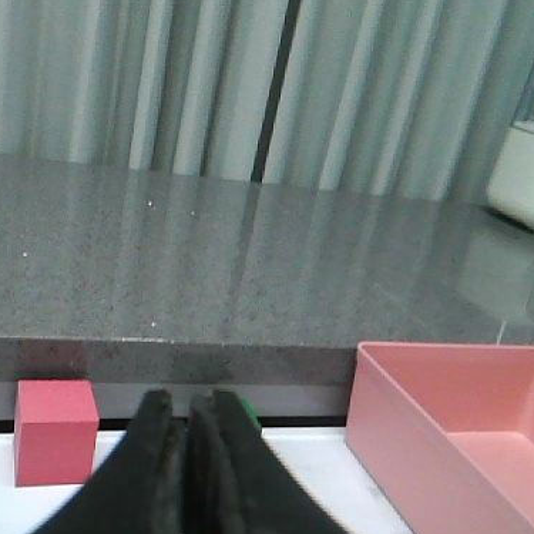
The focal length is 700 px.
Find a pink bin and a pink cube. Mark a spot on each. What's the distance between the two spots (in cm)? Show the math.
Pink bin: at (504, 452), depth ≈ 72.6 cm
Pink cube: at (56, 426), depth ≈ 54.0 cm
Offset in the image plane ≈ 43.1 cm
Depth offset = 72.6 − 54.0 = 18.6 cm
Total distance = √(offset in the image plane² + depth offset²) = √(43.1² + 18.6²) = 46.9 cm
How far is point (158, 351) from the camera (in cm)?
62.0
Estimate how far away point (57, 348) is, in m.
0.60
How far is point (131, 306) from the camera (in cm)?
67.8
